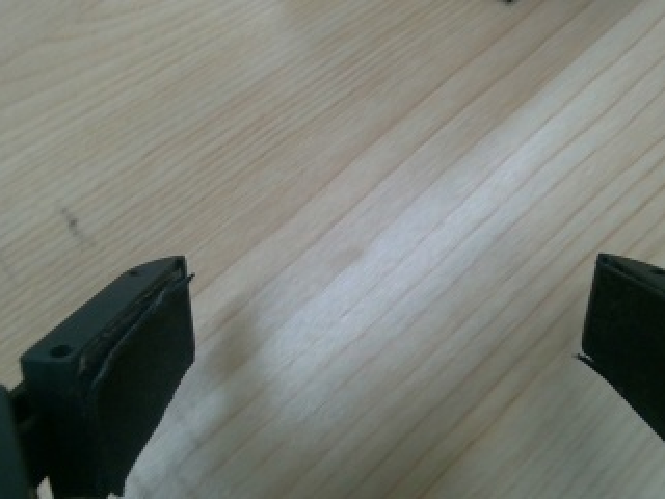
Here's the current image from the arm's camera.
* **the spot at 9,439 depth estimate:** 53 mm
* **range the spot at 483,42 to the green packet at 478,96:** not visible
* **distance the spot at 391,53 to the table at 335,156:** 41 mm
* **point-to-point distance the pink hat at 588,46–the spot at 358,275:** pink hat not visible
